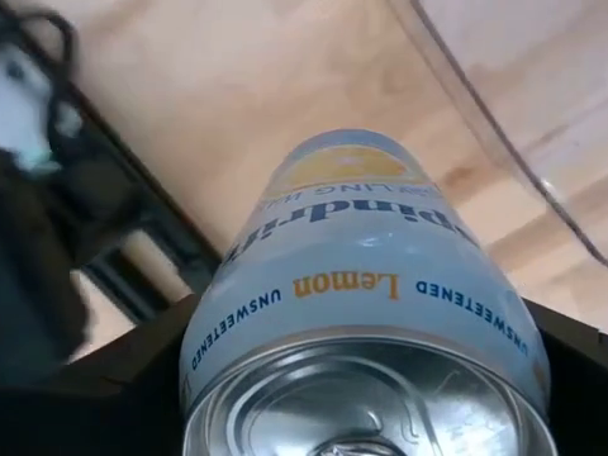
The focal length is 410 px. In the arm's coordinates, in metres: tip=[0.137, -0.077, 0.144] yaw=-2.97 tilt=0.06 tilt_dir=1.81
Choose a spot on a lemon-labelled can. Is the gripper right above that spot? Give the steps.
Lemon-labelled can: at (364, 342)
Spot straight below the gripper: (322, 160)
Gap right in the image ≈ -0.001 m
Gap up in the image ≈ 0.027 m (as if seen from straight overhead; perspective puts the point's pixel below the landing spot)
Image right, in the arm's axes = (cos(yaw), sin(yaw)) = (cos(-2.97), sin(-2.97)) = (-0.985, -0.171)
Image up, in the arm's axes = (-sin(yaw), cos(yaw)) = (0.171, -0.985)
Move = gap right × image right + gap up × image up = -0.001 × (-0.985, -0.171) + 0.027 × (0.171, -0.985) = (0.006, -0.026) m
New position = tip + move = (0.137, -0.077) + (0.006, -0.026) = (0.143, -0.103) m
Distance to move = √(0.006² + (-0.026)²) = 0.027 m
Lined up (within 0.02 m)? 0.027 ≥ 0.02, so no
